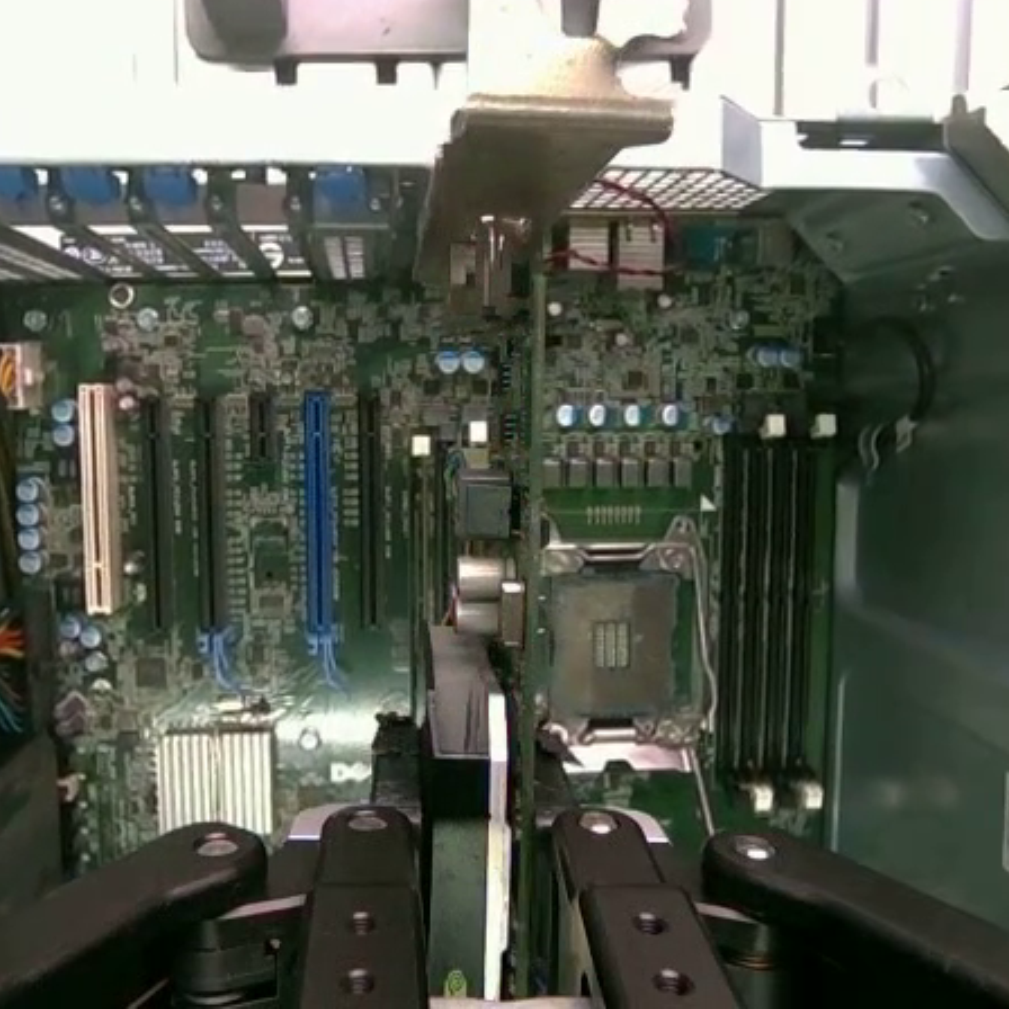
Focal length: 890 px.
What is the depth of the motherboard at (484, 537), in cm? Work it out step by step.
Real span: about 31.3 cm
Edge pixels: (21, 562), (822, 519)
Span in the image = sqrt((822 - 21)^2 + (562 - 519)^2) = 802 px
Depth = focal length * real span / span in the image = 890 * 31.3 / 802 = 34.7 cm
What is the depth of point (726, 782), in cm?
35.9
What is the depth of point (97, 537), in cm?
32.9
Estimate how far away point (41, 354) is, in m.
0.332
